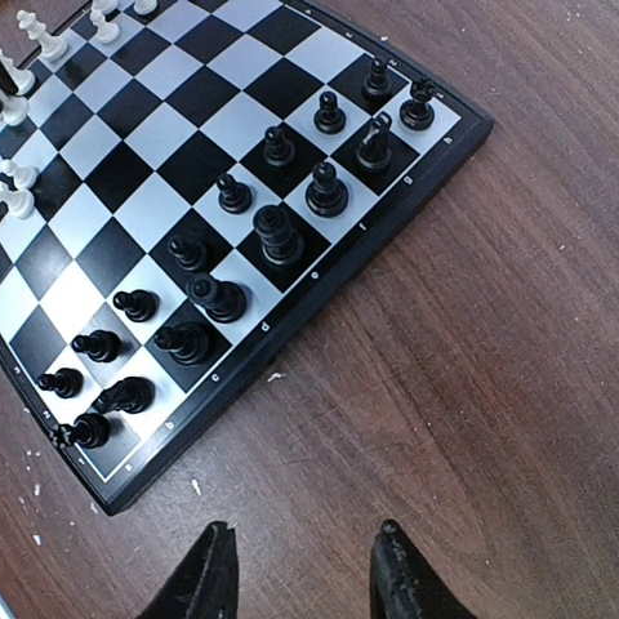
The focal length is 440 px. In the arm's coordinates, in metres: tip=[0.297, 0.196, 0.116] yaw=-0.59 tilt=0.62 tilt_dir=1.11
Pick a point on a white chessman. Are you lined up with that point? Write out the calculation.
White chessman: pixel (52, 45)
Where the gripper would land if lowered vertically: (324, 467)
Error right in the picture ≈ -0.171 m
Error up in the picture ≈ 0.256 m
Picture right, in the arm's axes = (cos(yaw), sin(yaw)) = (cos(-0.59), sin(-0.59)) = (0.831, -0.556)
Picture up, in the arm's axes = (-sin(yaw), cos(yaw)) = (0.556, 0.831)
Move = error right · picture right + error up · picture up = -0.171 · (0.831, -0.556) + 0.256 · (0.556, 0.831) = (0.000, 0.308) m
New position = tip + move = (0.297, 0.196) + (0.000, 0.308) = (0.297, 0.504) m
Distance to move = √(0.000² + 0.308²) = 0.308 m
Lined up (within 0.02 m)? 0.308 ≥ 0.02, so no
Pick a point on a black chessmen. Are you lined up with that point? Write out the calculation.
Black chessmen: pixel (225, 302)
Where the gripper would land if lowered vertically: (324, 467)
Error right in the picture ≈ -0.038 m
Error up in the picture ≈ 0.073 m
Picture right, in the arm's axes = (cos(yaw), sin(yaw)) = (cos(-0.59), sin(-0.59)) = (0.831, -0.556)
Picture up, in the arm's axes = (-sin(yaw), cos(yaw)) = (0.556, 0.831)
Move = error right · picture right + error up · picture up = -0.038 · (0.831, -0.556) + 0.073 · (0.556, 0.831) = (0.009, 0.082) m
New position = tip + move = (0.297, 0.196) + (0.009, 0.082) = (0.306, 0.278) m
Distance to move = √(0.009² + 0.082²) = 0.082 m
Lined up (within 0.02 m)? 0.082 ≥ 0.02, so no
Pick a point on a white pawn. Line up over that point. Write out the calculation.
White pawn: pixel (23, 174)
Where the gripper would land if lowered vertically: (324, 467)
Error right in the picture ≈ -0.169 m
Error up in the picture ≈ 0.157 m
Picture right, in the arm's axes = (cos(yaw), sin(yaw)) = (cos(-0.59), sin(-0.59)) = (0.831, -0.556)
Picture up, in the arm's axes = (-sin(yaw), cos(yaw)) = (0.556, 0.831)
Move = error right · picture right + error up · picture up = -0.169 · (0.831, -0.556) + 0.157 · (0.556, 0.831) = (-0.053, 0.224) m
New position = tip + move = (0.297, 0.196) + (-0.053, 0.224) = (0.244, 0.420) m
Distance to move = √((-0.053)² + 0.224²) = 0.230 m
Lined up before the move (within 0.02 m)? 0.230 ≥ 0.02, so no
